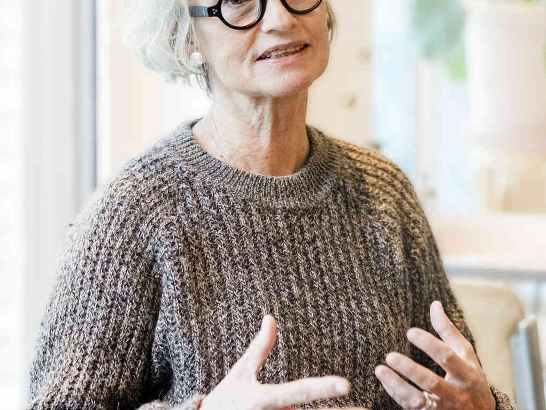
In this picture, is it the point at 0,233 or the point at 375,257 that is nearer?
the point at 375,257

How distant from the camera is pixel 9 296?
96.4 inches

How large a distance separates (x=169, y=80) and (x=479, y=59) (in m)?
2.40

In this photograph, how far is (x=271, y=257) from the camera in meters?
1.50

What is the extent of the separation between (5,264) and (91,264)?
1062 mm

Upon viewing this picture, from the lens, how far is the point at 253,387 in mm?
1187

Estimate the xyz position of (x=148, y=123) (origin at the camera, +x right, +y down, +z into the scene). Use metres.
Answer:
(-0.27, -0.18, 2.64)

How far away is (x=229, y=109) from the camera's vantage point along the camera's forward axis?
5.14ft

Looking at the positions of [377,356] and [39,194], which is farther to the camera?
[39,194]

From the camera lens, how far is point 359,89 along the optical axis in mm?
3438

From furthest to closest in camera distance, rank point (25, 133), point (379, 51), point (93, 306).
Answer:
1. point (379, 51)
2. point (25, 133)
3. point (93, 306)

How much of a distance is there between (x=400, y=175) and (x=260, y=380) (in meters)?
0.39

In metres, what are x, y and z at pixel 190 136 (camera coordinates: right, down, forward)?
(-0.11, -0.09, 1.59)

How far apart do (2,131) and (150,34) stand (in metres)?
0.92

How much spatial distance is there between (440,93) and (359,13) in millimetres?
2250

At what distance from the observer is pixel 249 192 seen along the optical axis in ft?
5.01

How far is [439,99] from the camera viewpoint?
5622mm

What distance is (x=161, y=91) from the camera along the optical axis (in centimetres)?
263

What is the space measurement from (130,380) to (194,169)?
0.94 ft

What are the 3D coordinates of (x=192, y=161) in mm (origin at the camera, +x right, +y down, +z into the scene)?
(-104, -56, 1534)

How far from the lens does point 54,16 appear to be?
97.1 inches

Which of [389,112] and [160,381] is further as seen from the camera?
[389,112]

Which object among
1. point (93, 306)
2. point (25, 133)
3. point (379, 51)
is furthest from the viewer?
point (379, 51)
